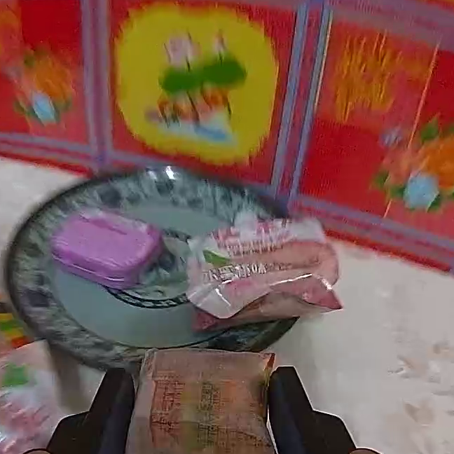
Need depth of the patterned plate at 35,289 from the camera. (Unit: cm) Depth: 21.9 cm.
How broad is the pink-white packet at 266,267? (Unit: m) Probably around 0.071 m.
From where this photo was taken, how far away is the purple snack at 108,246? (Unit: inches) 9.1 in.
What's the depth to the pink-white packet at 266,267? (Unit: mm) About 190 mm.
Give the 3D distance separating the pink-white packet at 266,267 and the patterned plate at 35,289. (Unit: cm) That's roughly 12.2 cm.
